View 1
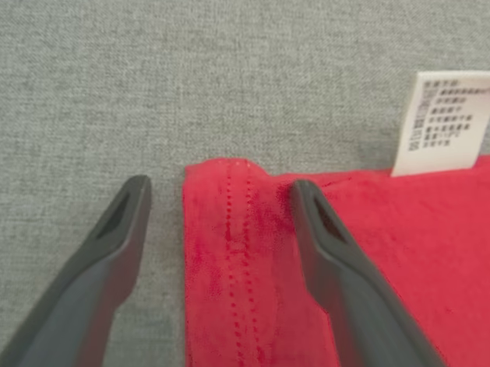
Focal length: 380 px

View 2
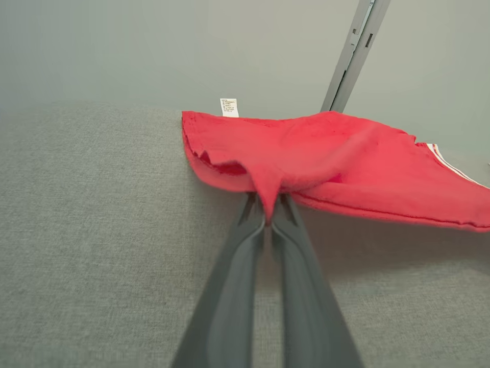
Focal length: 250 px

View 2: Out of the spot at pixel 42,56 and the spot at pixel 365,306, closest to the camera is the spot at pixel 365,306.
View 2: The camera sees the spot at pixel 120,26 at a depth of 60 cm.
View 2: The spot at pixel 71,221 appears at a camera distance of 20 cm.
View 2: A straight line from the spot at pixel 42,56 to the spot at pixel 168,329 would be 78 cm long.
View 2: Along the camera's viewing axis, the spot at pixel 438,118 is 81 cm out.
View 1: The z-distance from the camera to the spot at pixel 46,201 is 10 cm.
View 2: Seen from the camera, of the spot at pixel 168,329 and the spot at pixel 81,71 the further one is the spot at pixel 81,71.
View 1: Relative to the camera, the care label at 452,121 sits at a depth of 11 cm.
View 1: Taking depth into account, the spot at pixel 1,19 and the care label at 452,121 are 15 cm apart.
